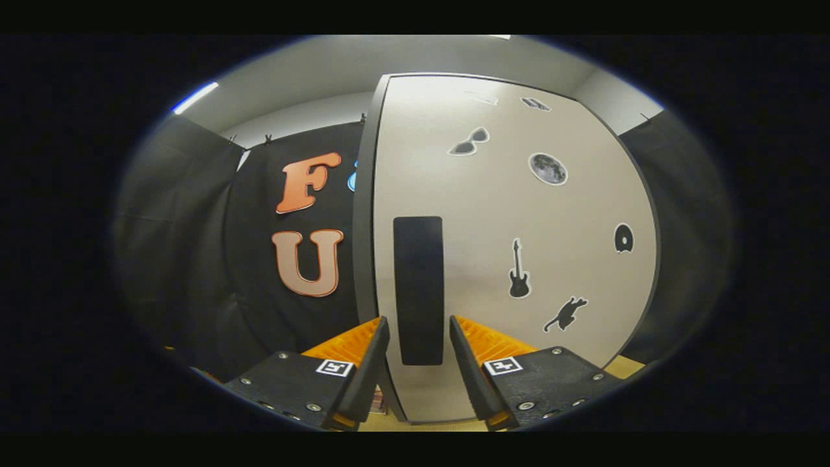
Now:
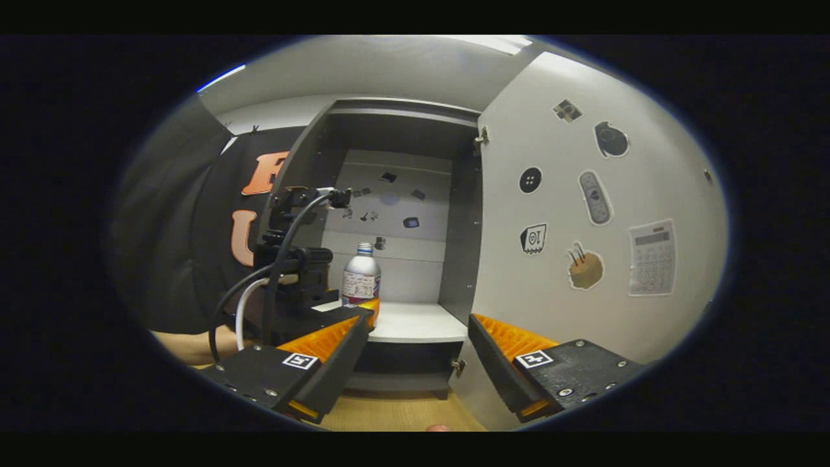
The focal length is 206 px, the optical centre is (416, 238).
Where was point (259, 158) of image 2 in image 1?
[286, 169]
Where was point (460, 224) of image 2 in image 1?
hidden
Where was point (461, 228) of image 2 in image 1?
hidden
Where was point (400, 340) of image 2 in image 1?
hidden
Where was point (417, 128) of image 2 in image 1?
hidden
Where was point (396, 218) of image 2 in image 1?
hidden
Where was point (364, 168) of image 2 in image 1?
hidden
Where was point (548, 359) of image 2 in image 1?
on the gripper
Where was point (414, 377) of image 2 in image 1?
hidden
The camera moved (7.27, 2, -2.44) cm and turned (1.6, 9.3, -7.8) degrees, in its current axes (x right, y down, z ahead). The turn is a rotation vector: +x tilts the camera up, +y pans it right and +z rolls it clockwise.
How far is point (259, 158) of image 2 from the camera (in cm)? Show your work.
Match in image 1: (286, 169)
Lens distortion: too large to triangulate
Depth ≈ 78.1 cm
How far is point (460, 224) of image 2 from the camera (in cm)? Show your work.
Match in image 1: hidden, so can't triangulate
Depth ≈ 54.9 cm
